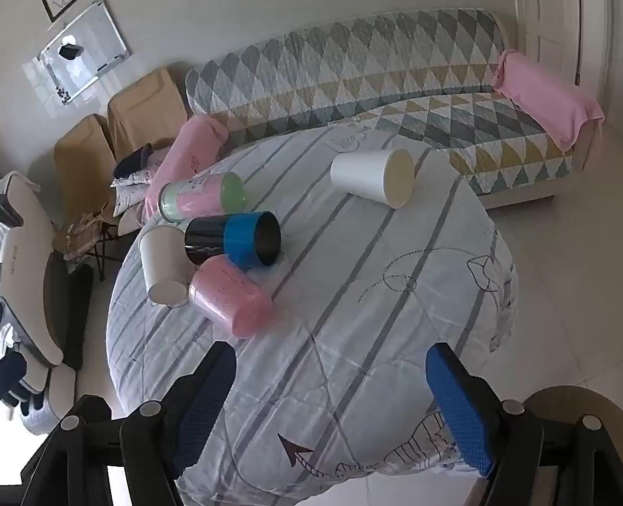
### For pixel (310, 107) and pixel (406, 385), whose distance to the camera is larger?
Pixel (310, 107).

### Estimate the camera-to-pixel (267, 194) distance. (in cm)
About 45.8 cm.

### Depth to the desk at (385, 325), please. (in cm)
About 27.0 cm.

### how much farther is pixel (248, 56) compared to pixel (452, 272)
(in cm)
About 91.0 cm.

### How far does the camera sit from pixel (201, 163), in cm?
About 116.2 cm.

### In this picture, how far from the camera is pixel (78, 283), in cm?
About 156.0 cm.

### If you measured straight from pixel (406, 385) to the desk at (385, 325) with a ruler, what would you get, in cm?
About 6.0 cm.

